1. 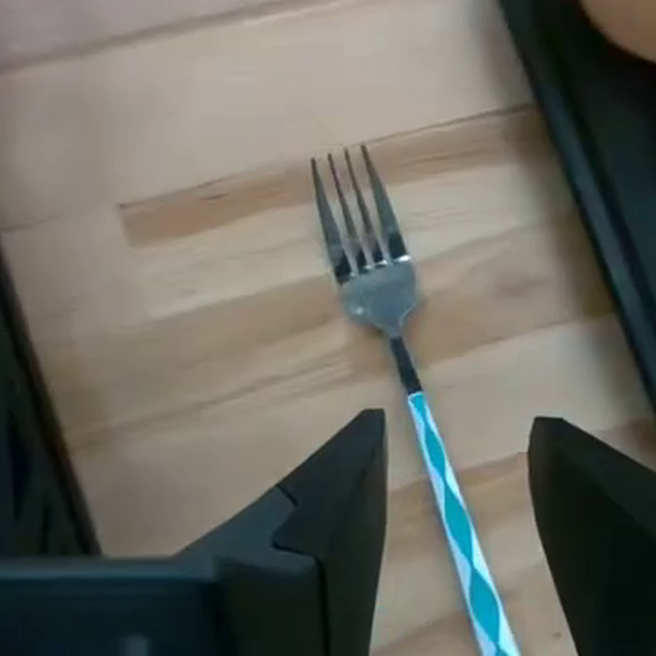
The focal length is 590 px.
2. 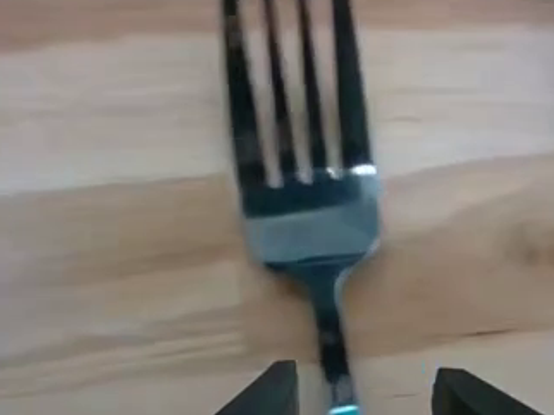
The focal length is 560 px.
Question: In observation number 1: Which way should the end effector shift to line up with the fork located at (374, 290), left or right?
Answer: left

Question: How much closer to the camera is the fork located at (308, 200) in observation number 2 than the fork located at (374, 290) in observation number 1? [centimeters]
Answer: 10.9 cm

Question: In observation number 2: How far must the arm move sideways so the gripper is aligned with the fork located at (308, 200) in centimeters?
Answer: left by 1.2 cm

